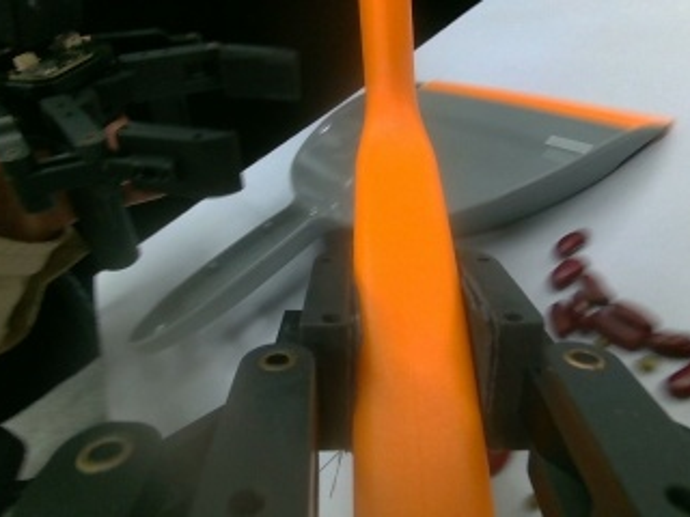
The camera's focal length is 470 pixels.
Is it the handle at (251, 261) or the orange brush at (421, 477) that's closer to the camera?
It looks like the orange brush is nearer.
Please tell me how long the handle at (251, 261) is.
Maybe 10.0 cm.
Estimate the distance that separates the orange brush at (421, 477) and the handle at (251, 261).
About 16.7 cm.
